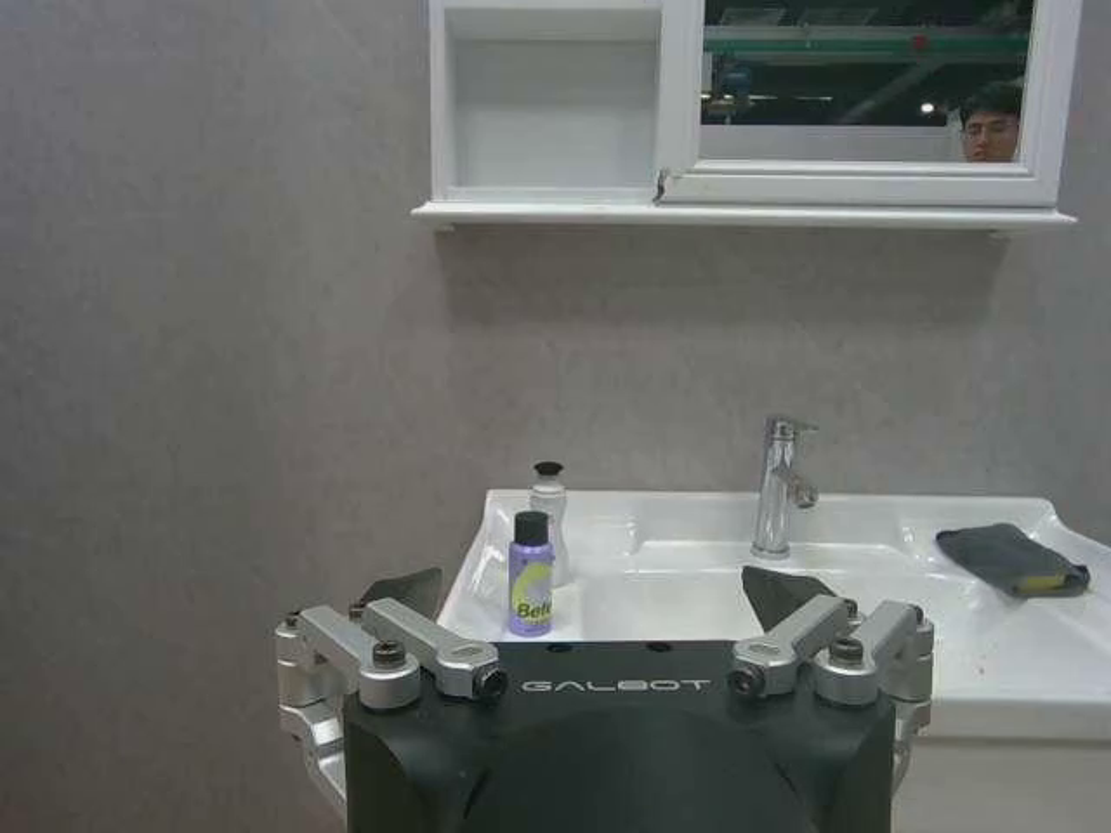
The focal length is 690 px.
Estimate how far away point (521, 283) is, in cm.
91.7
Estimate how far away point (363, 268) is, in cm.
91.7
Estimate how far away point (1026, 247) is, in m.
0.90
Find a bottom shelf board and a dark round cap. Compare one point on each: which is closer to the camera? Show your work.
Bottom shelf board: at (441, 212), depth ≈ 78.9 cm
Dark round cap: at (530, 524), depth ≈ 66.3 cm
Compare the depths: 66.3 < 78.9
Closer to the camera: dark round cap
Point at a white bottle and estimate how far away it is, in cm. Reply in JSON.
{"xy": [549, 495], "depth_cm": 77.3}
